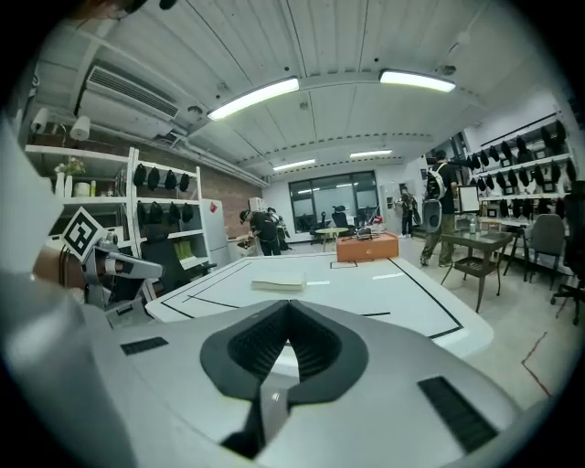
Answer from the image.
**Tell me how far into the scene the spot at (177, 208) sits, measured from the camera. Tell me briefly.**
The depth of the spot at (177, 208) is 138.2 cm.

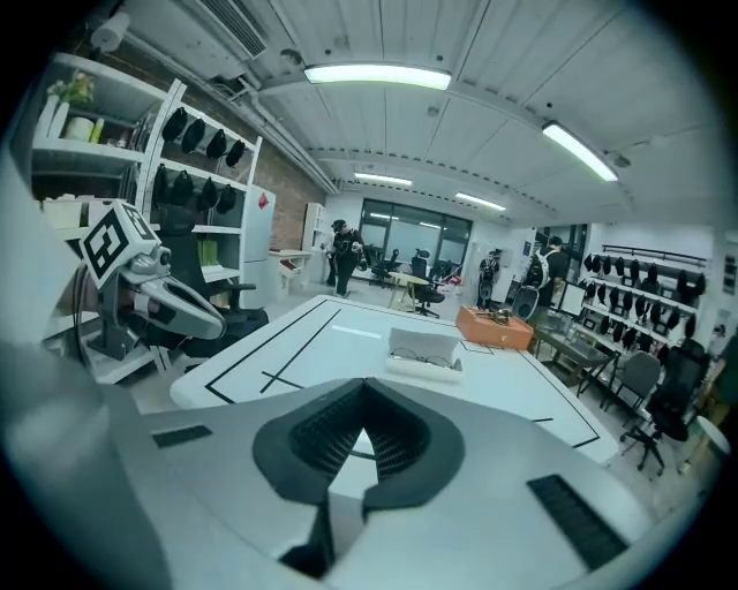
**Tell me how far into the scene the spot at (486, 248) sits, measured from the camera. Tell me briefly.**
The depth of the spot at (486, 248) is 427.9 cm.

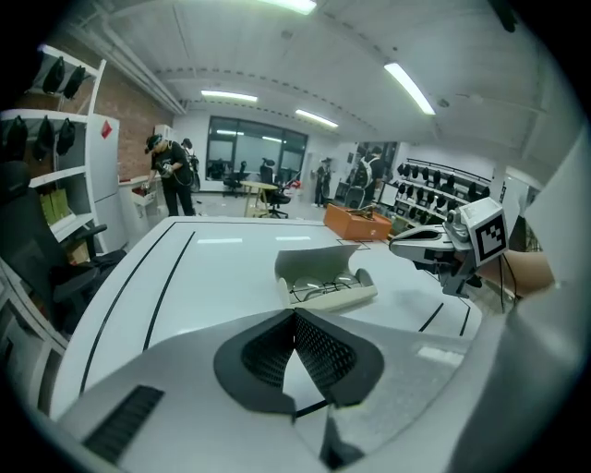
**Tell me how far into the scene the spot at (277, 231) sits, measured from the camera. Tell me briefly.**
The depth of the spot at (277, 231) is 40.4 cm.

